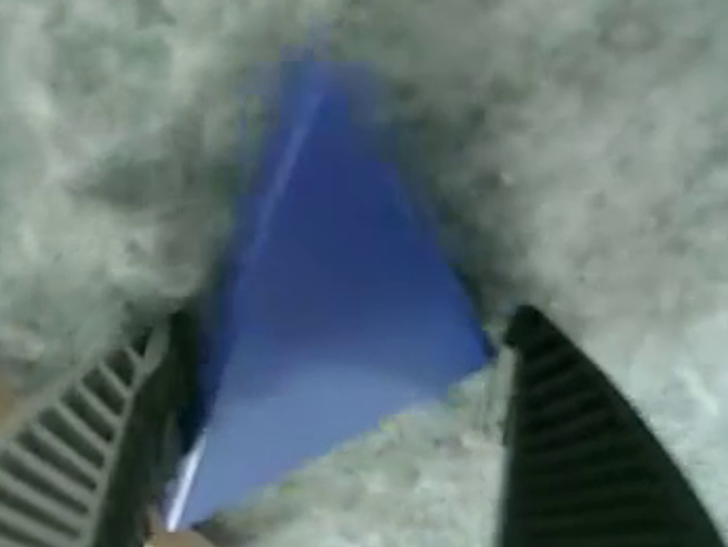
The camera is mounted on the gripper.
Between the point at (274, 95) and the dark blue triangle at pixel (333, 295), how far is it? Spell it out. twenty-four millimetres
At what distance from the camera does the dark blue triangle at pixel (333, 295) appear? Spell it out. one hundred seven millimetres
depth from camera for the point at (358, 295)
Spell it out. one hundred eight millimetres
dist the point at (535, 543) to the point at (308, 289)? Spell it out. thirty-five millimetres
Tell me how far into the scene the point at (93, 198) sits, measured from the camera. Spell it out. ninety-nine millimetres
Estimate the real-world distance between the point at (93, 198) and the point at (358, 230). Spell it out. twenty-nine millimetres
